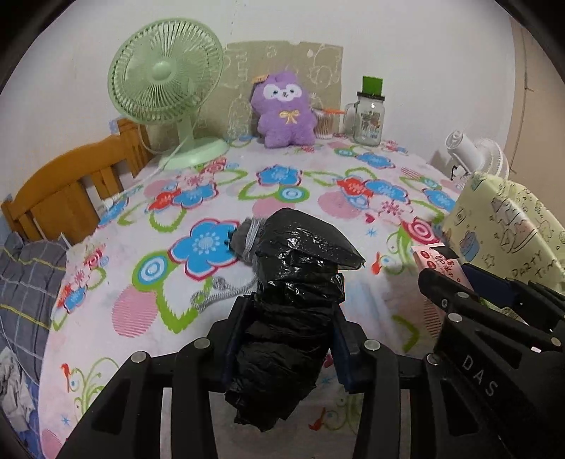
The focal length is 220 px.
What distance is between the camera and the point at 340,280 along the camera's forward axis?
107 mm

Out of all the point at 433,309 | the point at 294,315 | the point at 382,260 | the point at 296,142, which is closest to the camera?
the point at 294,315

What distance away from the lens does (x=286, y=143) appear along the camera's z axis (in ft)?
1.476

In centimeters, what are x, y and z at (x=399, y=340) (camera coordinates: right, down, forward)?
(9.0, 7.4, 14.2)

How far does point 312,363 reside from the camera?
3.47 inches

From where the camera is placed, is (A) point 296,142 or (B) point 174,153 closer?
(B) point 174,153

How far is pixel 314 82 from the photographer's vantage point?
0.471 metres

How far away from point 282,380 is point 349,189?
286 mm

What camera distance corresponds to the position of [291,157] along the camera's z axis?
406 millimetres

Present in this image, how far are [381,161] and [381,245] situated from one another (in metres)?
0.274

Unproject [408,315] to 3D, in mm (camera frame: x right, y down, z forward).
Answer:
(105, 58, 158)

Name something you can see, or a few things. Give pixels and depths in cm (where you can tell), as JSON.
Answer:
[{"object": "wooden chair", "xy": [67, 191]}, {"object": "crumpled black plastic bag roll", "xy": [300, 293], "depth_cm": 9.6}]

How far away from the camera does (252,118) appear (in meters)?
0.518

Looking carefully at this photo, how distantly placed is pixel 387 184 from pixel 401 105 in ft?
1.549

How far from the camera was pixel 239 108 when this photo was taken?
492mm

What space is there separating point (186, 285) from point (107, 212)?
0.889ft

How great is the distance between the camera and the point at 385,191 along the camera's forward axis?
1.009 feet

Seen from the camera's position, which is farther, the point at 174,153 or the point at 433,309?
the point at 174,153
